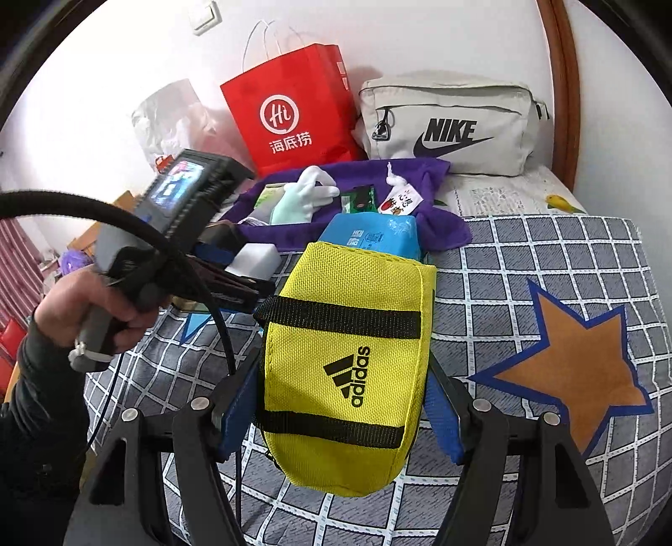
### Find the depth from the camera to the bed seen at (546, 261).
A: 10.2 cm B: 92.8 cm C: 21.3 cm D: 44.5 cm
C

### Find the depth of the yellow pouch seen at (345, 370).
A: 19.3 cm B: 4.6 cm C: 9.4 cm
C

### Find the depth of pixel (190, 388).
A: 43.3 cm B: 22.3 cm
B

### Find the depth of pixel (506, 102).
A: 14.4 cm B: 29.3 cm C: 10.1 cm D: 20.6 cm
B

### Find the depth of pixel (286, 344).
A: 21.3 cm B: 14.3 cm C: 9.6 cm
C

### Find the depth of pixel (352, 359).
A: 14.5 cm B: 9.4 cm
B

